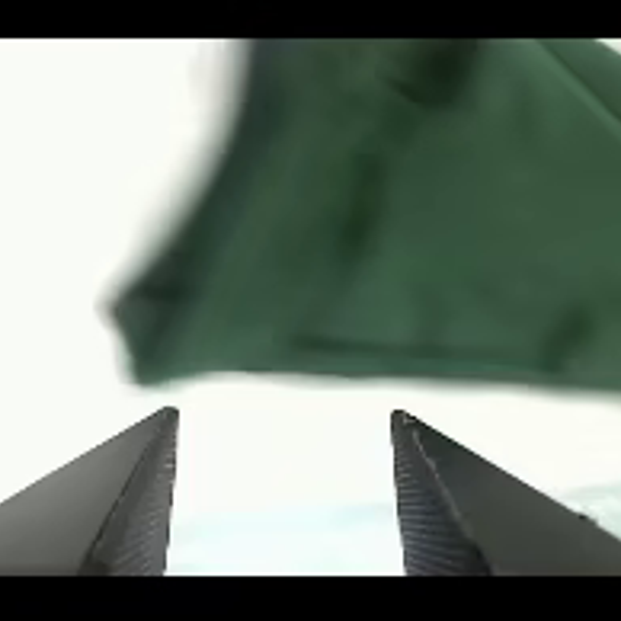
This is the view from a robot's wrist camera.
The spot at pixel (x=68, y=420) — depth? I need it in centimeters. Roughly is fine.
29cm.

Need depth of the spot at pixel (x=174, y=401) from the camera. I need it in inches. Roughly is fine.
12in.

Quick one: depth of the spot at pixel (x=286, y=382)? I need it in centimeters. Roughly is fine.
34cm.

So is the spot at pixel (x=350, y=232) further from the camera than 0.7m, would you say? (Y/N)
N.

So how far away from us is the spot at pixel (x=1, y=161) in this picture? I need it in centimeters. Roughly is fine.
26cm.

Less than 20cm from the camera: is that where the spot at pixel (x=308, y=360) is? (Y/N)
N.

